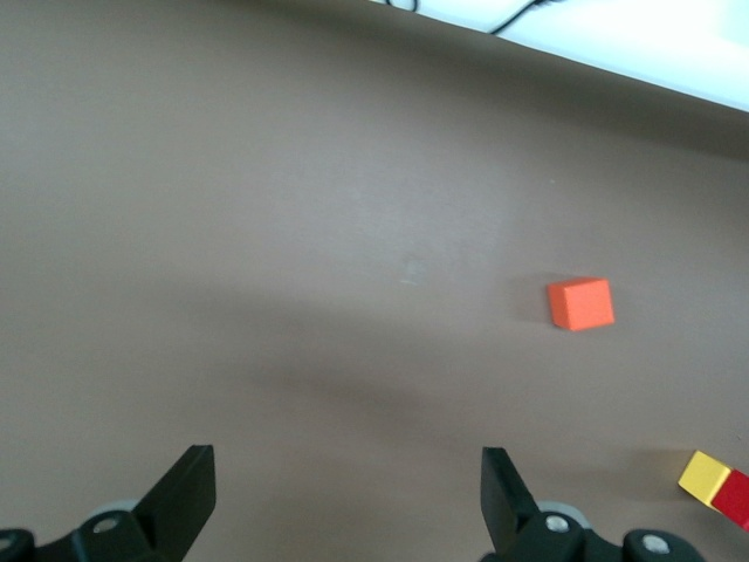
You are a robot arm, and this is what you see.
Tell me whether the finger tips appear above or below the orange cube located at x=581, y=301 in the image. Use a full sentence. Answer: In the image, the finger tips are below the orange cube located at x=581, y=301.
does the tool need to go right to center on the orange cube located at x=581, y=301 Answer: yes
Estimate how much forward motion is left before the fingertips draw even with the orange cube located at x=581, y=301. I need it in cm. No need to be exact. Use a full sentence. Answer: Measured along the approach axis, the fingertips are short of the orange cube located at x=581, y=301 by 33 centimetres.
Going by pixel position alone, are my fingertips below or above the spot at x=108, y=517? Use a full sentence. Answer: The fingertips appear above the spot at x=108, y=517 in the image.
